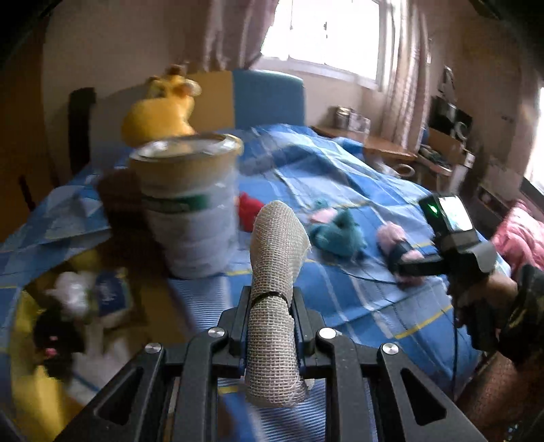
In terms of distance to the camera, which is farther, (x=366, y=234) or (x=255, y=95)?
(x=255, y=95)

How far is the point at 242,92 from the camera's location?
31.92 inches

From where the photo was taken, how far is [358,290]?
26.9 centimetres

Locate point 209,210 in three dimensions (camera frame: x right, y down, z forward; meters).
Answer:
(-0.066, -0.029, 0.220)

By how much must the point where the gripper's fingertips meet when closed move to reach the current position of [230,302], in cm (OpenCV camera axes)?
(-4.8, 4.5, 11.3)

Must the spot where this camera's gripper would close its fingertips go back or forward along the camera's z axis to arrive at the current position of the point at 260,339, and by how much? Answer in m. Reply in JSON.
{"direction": "back", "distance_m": 0.052}

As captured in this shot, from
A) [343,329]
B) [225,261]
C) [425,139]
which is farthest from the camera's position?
[425,139]

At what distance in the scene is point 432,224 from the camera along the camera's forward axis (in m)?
0.195

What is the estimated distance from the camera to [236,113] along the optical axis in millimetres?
840

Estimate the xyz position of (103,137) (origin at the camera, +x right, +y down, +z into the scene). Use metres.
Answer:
(-0.801, -0.479, 0.681)

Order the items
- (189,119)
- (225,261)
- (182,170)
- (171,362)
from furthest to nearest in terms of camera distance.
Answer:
(189,119)
(225,261)
(182,170)
(171,362)

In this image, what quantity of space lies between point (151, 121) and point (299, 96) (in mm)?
948

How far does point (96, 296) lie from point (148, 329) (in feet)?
0.271

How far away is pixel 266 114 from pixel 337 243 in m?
0.846

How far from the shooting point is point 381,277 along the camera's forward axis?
0.290 m

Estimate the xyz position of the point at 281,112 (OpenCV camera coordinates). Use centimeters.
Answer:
(5.5, -61.7, 90.0)

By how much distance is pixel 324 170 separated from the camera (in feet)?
1.870

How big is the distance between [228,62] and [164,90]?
914 mm

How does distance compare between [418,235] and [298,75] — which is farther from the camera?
[298,75]

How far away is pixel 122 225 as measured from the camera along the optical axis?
27.9 cm

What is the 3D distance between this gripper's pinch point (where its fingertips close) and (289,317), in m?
0.043

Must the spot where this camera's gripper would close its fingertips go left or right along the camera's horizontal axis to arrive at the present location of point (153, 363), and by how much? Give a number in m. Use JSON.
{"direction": "left", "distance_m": 0.040}

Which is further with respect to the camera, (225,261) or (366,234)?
(366,234)

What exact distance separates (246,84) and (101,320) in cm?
104.4

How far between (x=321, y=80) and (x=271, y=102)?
593 mm

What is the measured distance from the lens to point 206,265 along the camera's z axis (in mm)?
261

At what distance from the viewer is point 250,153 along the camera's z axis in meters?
0.667
